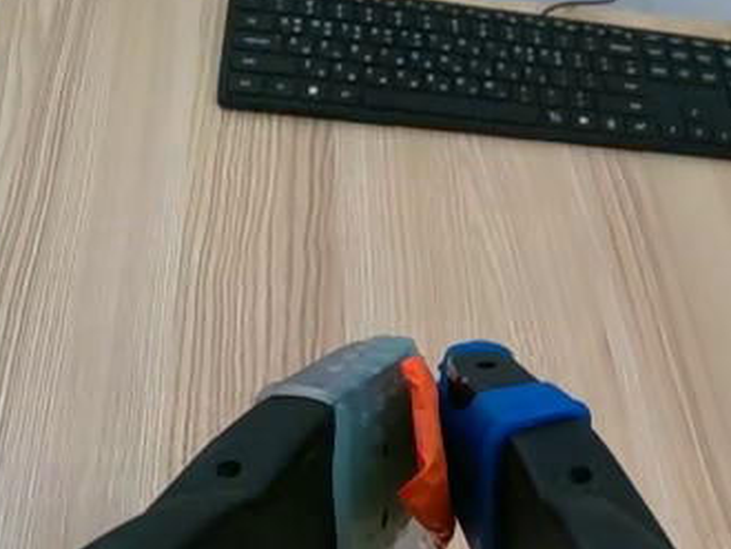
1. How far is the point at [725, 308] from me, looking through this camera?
Roughly 471 millimeters.
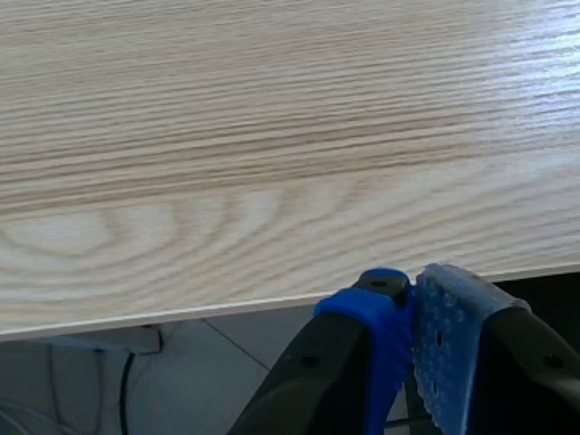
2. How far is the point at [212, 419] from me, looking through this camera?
Roughly 873 millimeters.
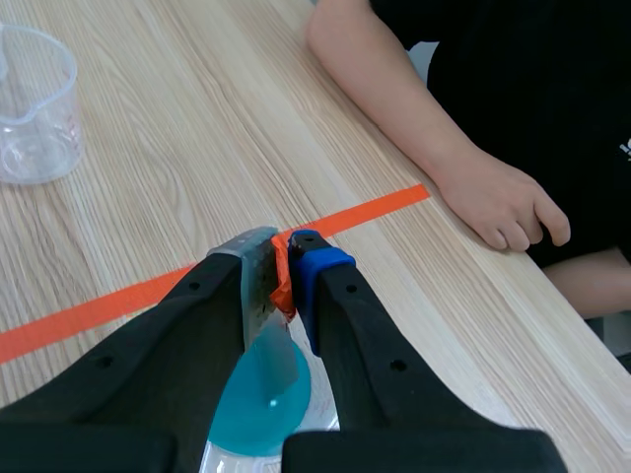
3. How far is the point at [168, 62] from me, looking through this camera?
Roughly 423 millimeters.
